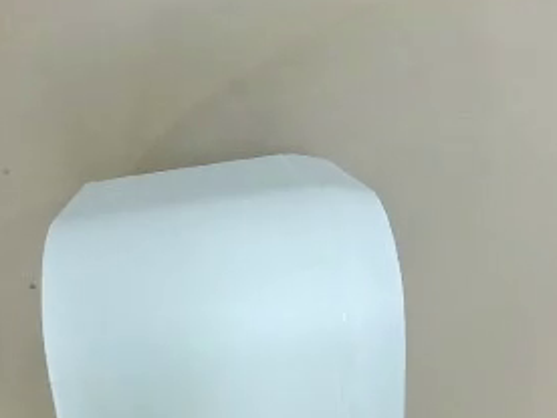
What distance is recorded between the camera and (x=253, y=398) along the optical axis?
92 millimetres

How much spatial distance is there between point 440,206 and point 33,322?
0.314 feet

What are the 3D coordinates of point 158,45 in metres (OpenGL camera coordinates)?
(-0.024, 0.034, -0.149)

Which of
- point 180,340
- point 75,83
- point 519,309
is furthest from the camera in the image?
point 519,309

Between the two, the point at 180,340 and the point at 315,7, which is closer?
the point at 180,340

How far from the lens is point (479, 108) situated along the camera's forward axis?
0.161 m

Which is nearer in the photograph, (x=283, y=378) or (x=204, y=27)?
(x=283, y=378)

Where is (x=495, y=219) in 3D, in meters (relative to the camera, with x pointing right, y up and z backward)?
(0.051, -0.002, -0.167)

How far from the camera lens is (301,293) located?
0.299 feet

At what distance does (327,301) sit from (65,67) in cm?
8.6

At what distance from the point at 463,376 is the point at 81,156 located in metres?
0.104

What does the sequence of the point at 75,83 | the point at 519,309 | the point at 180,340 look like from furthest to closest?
the point at 519,309 → the point at 75,83 → the point at 180,340

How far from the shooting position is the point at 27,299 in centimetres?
15.6

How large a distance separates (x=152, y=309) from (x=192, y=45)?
0.253ft

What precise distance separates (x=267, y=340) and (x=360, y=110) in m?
0.080

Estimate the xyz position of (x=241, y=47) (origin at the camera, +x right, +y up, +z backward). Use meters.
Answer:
(-0.007, 0.034, -0.152)

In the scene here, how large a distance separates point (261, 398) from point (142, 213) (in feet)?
0.098

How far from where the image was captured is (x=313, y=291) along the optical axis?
91mm

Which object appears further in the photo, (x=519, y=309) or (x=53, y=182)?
(x=519, y=309)

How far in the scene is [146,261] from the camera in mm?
92

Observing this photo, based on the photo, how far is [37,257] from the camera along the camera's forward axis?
6.08 inches

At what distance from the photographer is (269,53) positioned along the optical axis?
0.502 ft

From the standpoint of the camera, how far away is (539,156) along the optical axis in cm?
16.5
